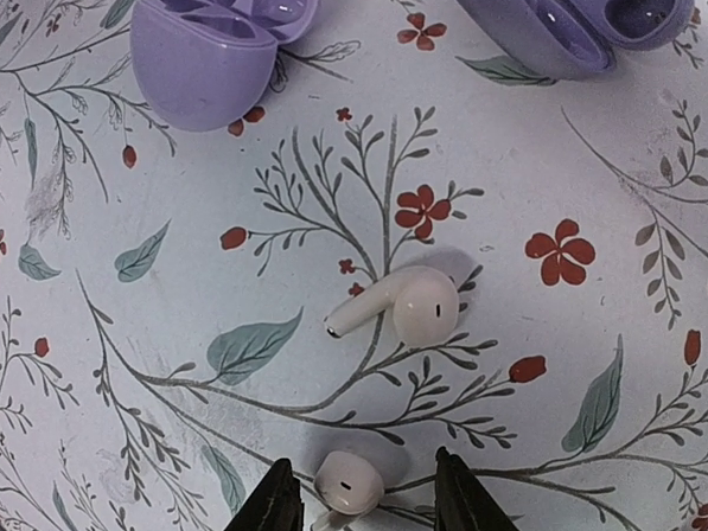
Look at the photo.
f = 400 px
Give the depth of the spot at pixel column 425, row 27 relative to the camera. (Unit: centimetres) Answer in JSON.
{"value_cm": 9.5}

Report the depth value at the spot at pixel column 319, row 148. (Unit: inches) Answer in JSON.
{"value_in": 4.0}

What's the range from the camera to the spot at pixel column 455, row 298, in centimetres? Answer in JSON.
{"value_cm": 8.5}

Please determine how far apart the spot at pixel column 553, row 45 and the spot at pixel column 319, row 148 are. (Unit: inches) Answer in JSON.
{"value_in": 2.4}

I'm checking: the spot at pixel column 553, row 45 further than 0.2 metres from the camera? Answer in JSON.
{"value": false}

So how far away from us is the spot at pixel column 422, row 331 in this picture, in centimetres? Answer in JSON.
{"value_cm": 8.5}

